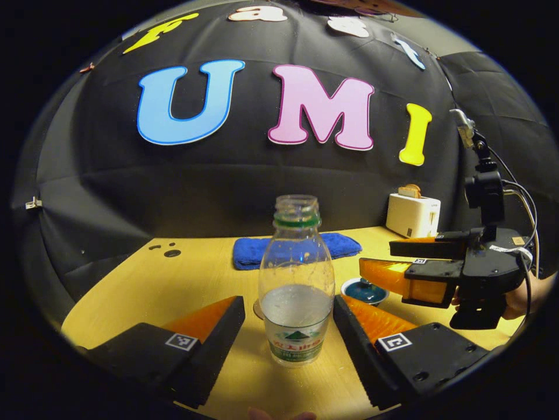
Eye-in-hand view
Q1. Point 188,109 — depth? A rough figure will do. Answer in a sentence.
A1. The camera's distance to point 188,109 comes out to 16 in.

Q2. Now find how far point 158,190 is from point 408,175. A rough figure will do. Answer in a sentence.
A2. Going straight from point 408,175 to point 158,190 covers 36 in.

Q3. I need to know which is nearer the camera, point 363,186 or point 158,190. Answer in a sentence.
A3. Of point 363,186 and point 158,190, the camera is closer to point 158,190.

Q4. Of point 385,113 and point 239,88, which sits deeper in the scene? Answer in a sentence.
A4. Of point 385,113 and point 239,88, the camera is farther from point 385,113.

